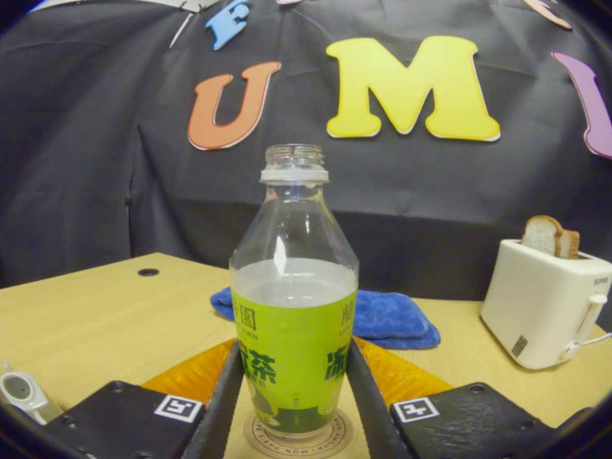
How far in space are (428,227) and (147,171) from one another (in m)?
0.95

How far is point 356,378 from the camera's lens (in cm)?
10.0

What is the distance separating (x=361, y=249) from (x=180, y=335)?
0.37 meters

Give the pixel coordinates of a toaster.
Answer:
(540, 302)

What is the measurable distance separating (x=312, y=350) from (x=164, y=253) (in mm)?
866

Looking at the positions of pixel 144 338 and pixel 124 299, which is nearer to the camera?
pixel 144 338

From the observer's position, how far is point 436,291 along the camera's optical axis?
459 mm

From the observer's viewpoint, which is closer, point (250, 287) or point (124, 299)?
point (250, 287)

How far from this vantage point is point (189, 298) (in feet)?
1.43

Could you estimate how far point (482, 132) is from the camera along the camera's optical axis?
371mm

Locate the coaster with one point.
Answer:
(297,446)

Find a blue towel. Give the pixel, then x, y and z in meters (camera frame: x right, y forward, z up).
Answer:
(388,317), at (0.123, 0.345, -0.147)

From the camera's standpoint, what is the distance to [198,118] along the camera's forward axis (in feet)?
2.28

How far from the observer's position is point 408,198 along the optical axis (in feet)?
1.47

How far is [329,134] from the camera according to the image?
0.51 metres

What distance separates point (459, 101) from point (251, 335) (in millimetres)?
555

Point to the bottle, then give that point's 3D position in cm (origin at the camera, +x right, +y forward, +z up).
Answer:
[294,310], at (-0.4, 9.0, -3.4)

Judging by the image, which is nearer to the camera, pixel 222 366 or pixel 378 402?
pixel 378 402

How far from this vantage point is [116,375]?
0.19m

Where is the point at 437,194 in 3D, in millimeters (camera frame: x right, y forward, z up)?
(243, 425, 73)

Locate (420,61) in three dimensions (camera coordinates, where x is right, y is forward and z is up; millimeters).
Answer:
(258, 412, 423)
